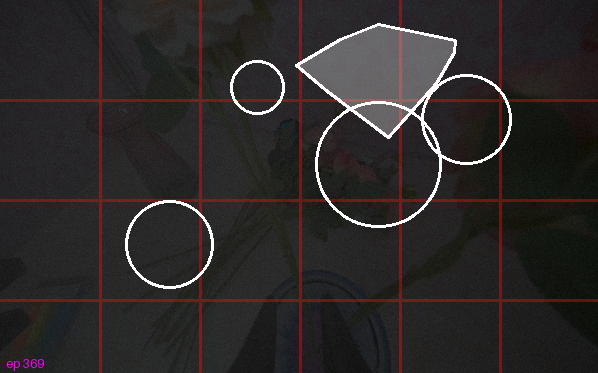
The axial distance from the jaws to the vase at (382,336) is 29mm.
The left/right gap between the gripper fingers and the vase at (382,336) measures 64mm right.
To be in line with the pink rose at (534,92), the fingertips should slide 86mm right.
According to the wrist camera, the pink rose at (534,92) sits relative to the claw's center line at 82mm up.
